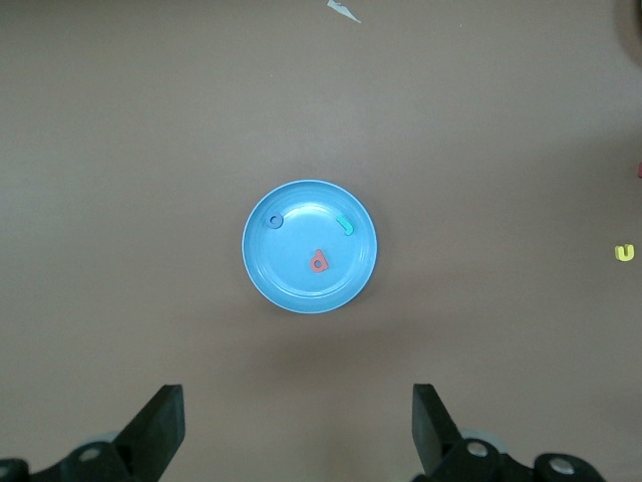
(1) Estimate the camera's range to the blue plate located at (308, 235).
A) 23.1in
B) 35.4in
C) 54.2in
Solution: A) 23.1in
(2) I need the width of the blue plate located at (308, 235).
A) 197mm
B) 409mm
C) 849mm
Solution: A) 197mm
